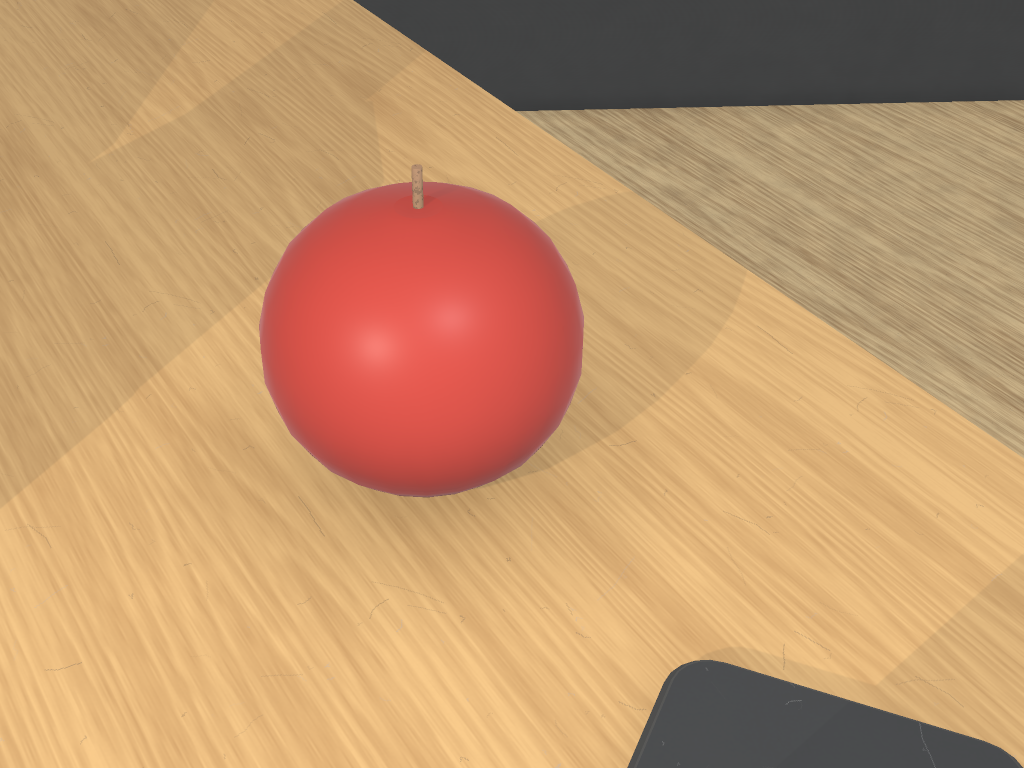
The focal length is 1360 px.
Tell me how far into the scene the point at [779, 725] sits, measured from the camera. By my estimate, the point at [779, 725] is 0.276 meters from the camera.
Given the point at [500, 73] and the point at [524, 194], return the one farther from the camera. In this photo, of the point at [500, 73] and the point at [524, 194], the more distant one is the point at [500, 73].
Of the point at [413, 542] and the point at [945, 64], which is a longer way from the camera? Of the point at [413, 542] and the point at [945, 64], the one sitting further away is the point at [945, 64].
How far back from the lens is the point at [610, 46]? By my estimate, the point at [610, 46] is 2.671 meters from the camera.
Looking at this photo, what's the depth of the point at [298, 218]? The point at [298, 218] has a depth from the camera of 0.461 meters.
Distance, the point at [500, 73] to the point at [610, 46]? The estimated distance from the point at [610, 46] to the point at [500, 73] is 0.222 meters.
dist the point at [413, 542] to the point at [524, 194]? Taking depth into account, the point at [413, 542] and the point at [524, 194] are 0.181 meters apart.
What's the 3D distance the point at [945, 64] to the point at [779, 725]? A straight line from the point at [945, 64] to the point at [779, 725] would be 2.694 meters long.
